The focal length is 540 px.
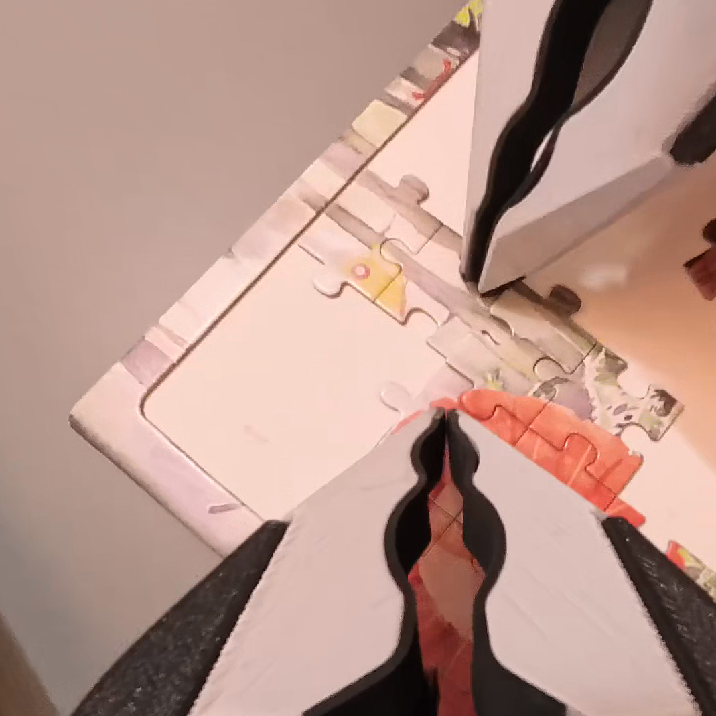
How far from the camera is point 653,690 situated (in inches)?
2.15

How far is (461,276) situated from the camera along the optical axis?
17.1cm

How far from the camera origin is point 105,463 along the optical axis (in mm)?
168

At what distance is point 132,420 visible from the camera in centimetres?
17.2

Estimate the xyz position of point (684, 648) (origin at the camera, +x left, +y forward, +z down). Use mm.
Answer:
(-43, 59, 38)

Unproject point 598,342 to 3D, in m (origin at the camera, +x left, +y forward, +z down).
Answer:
(-0.073, 0.156, -0.004)

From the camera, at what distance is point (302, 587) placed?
7.9cm

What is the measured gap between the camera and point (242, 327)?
177 mm

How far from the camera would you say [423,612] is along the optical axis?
13.5 cm

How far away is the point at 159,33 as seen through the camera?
22.3 cm

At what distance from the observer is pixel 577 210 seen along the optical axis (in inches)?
5.00

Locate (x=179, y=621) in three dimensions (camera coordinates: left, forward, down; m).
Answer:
(0.025, 0.075, 0.038)
